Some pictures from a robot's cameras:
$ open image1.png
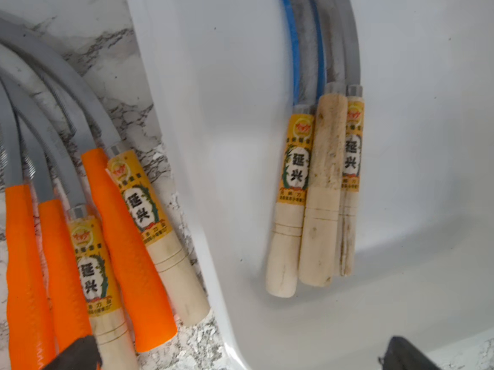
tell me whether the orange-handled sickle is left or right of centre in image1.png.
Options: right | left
left
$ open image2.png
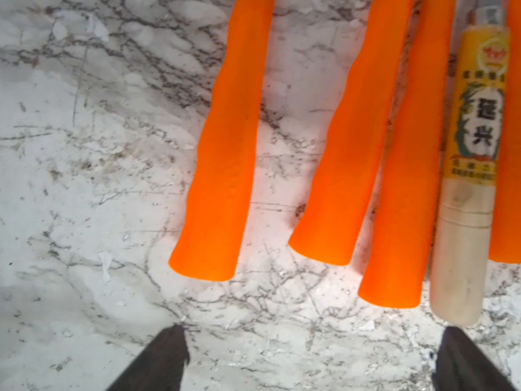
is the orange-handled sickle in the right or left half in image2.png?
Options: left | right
right
